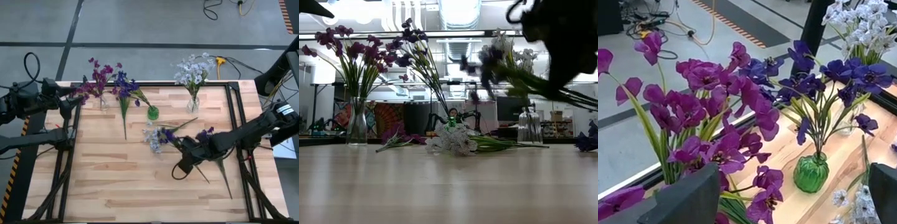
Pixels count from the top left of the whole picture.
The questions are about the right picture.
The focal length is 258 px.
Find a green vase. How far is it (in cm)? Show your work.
Position in the image: (811, 172)
Edge pixels: (807, 156), (815, 192)
Apparent span = √((815 - 807)² + (192 - 156)²) = 37 px
Physical span ≈ 7.9 cm
Depth = focal length · physical span / apparent span = 258 · 7.9 / 37 = 55.1 cm
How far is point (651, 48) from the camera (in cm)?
21.4
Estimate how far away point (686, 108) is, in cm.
22.0
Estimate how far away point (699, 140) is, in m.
0.205
